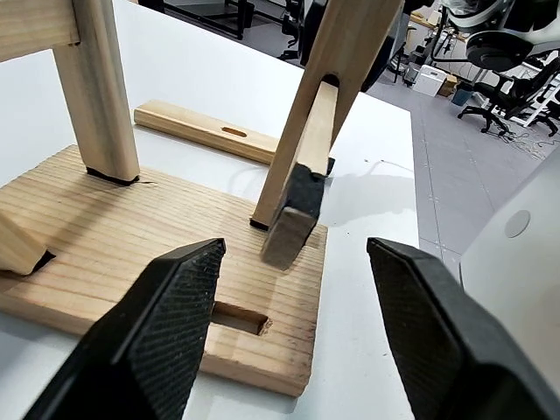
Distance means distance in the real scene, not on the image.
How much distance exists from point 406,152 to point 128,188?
42.5 centimetres

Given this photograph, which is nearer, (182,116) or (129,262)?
(129,262)

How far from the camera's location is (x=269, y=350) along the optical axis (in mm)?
143

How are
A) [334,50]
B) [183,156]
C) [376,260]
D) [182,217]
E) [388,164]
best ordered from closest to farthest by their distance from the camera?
[376,260] → [334,50] → [182,217] → [183,156] → [388,164]

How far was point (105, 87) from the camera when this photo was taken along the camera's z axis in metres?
0.156

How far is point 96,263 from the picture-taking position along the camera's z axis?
0.505 ft

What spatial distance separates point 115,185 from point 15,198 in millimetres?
56

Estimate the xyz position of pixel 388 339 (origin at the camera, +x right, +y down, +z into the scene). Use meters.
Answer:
(0.031, 0.035, 0.082)

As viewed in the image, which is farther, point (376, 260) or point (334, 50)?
point (334, 50)

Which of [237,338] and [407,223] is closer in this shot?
[237,338]

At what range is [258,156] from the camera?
312 mm

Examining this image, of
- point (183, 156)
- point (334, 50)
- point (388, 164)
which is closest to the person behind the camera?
point (334, 50)

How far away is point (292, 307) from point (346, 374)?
0.188 ft

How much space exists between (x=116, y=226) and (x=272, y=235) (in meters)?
0.151

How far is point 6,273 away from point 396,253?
18.8 centimetres

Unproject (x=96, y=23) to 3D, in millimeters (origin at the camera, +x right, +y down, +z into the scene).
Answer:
(-99, -106, 136)

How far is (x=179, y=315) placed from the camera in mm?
67

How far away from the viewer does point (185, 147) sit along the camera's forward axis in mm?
302

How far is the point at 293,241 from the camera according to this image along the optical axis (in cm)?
7.1

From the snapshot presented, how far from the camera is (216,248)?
9.5cm

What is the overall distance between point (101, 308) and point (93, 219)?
67mm

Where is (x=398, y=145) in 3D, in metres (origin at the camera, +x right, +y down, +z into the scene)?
(0.195, -0.143, 0.465)

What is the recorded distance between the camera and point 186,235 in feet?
0.613
